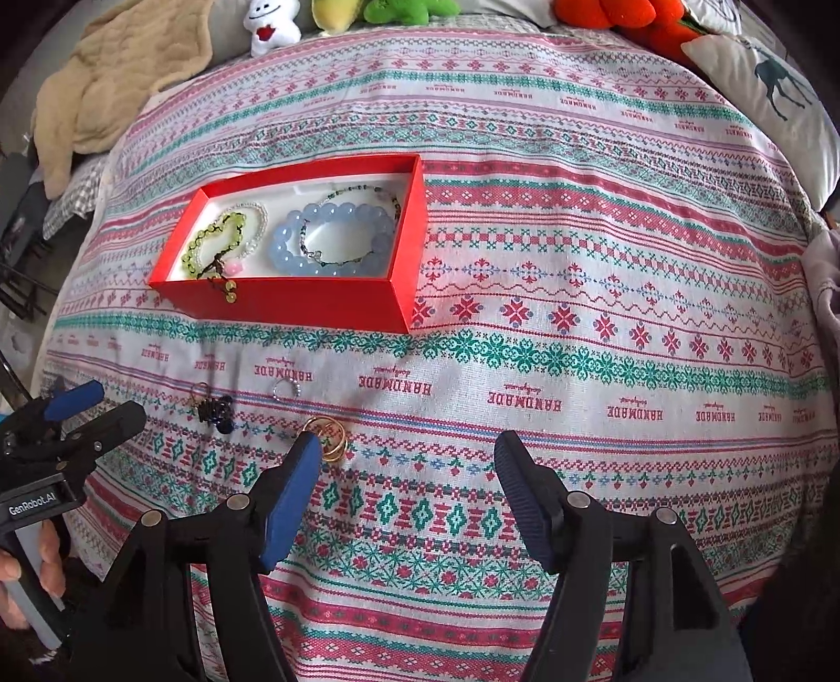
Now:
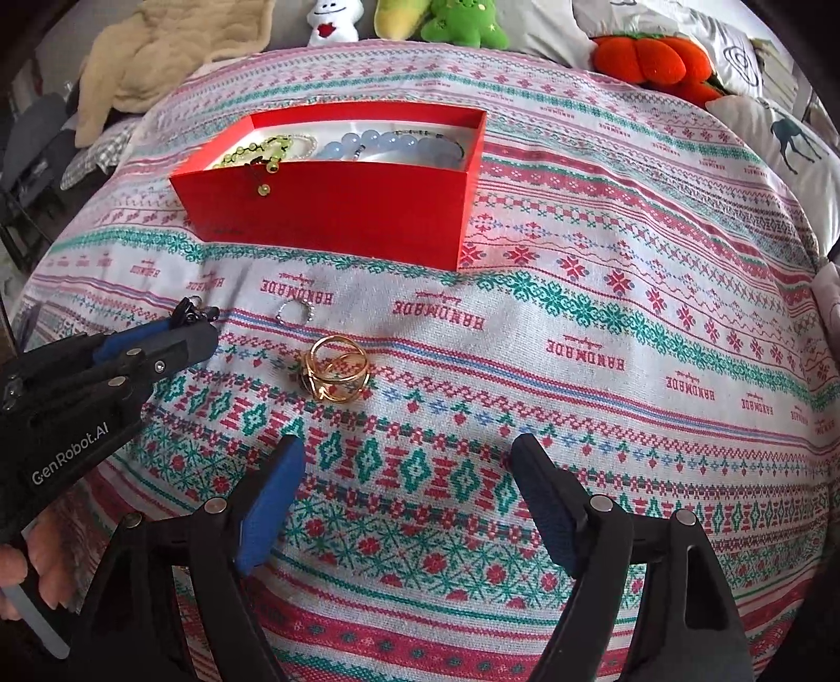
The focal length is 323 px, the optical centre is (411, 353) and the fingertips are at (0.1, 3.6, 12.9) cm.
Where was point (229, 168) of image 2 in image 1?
[194, 279]
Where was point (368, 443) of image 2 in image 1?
[354, 489]
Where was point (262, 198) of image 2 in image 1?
[232, 299]
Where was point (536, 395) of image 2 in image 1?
[479, 441]
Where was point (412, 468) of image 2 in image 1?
[385, 507]
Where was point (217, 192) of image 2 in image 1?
[193, 294]
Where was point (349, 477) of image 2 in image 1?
[344, 514]
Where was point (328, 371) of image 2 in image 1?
[320, 435]
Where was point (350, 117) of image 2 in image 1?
[293, 179]
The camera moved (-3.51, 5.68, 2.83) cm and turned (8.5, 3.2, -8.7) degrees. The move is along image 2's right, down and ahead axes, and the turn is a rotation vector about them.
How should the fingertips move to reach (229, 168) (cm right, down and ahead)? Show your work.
In image 1: (194, 279)
Lens distortion: too large to triangulate
Depth by eye ≈ 12.7 cm
Right of the camera ≈ -9.4 cm
Down from the camera ≈ -9.6 cm
From the fingertips = (right, down, depth) - fingertips = (-9.4, -9.6, 12.7) - (0.1, 3.6, 12.9) = (-9.5, -13.2, -0.2) cm
Between the fingers? no
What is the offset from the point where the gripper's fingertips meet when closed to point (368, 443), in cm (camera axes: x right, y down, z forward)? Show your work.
In image 1: (354, 489)
Lens distortion: too large to triangulate
Depth by eye ≈ 11.8 cm
Right of the camera = (x - centre x) × depth / focal length = (368 - 411) × 11.8 / 323 = -1.6 cm
Down from the camera = (y - centre y) × depth / focal length = (443 - 353) × 11.8 / 323 = 3.3 cm
From the fingertips = (right, down, depth) - fingertips = (-1.6, 3.3, 11.8) - (0.1, 3.6, 12.9) = (-1.7, -0.3, -1.1) cm
Between the fingers? yes
